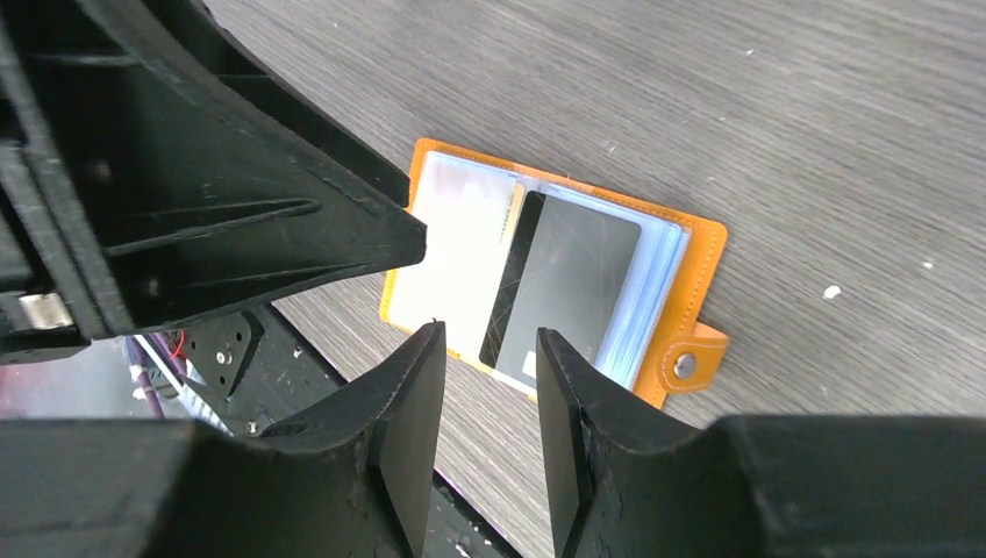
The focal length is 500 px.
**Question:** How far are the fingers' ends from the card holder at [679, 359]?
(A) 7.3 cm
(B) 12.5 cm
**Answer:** (A) 7.3 cm

